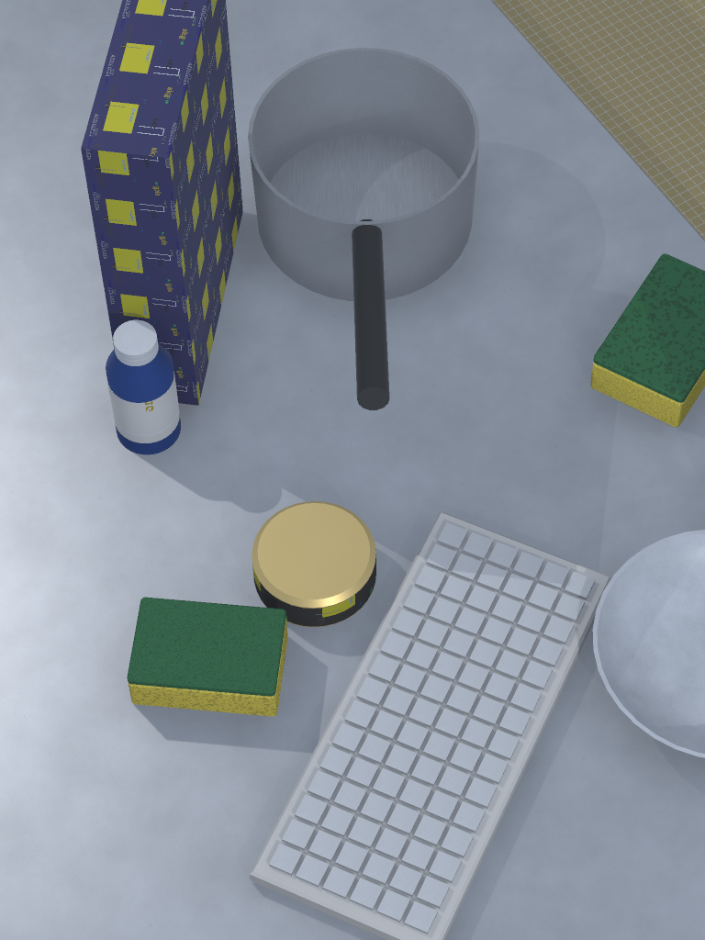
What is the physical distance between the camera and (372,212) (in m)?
1.846

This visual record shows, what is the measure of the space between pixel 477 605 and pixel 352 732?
0.128 meters

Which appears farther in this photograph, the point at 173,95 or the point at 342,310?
the point at 342,310

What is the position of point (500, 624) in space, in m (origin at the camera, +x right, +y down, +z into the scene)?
(0.100, 0.105, 1.634)

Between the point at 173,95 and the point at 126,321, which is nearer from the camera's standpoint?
the point at 173,95

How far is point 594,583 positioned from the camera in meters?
1.654

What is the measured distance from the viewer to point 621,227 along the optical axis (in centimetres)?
184.0

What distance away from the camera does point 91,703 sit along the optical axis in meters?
1.624

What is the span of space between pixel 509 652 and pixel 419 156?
1.472 feet

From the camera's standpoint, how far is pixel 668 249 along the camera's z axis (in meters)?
1.827

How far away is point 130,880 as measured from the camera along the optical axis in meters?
1.554

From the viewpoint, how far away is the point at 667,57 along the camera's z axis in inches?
112.47

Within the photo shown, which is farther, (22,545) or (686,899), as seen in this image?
(22,545)

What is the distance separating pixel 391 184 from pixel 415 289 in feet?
0.332

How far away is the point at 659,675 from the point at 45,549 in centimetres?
43.5

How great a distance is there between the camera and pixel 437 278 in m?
1.814

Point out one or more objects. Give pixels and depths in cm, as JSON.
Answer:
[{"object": "can", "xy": [315, 563], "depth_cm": 164.1}, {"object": "box", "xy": [166, 176], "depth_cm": 153.8}]

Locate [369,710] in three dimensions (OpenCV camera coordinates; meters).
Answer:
(0.011, 0.159, 1.600)
